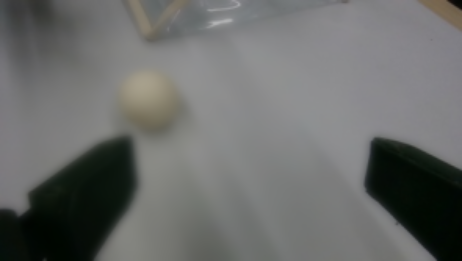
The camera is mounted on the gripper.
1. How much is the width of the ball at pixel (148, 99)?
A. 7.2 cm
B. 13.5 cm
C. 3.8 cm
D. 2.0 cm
C
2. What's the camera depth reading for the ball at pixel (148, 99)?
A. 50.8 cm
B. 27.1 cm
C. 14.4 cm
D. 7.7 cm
C
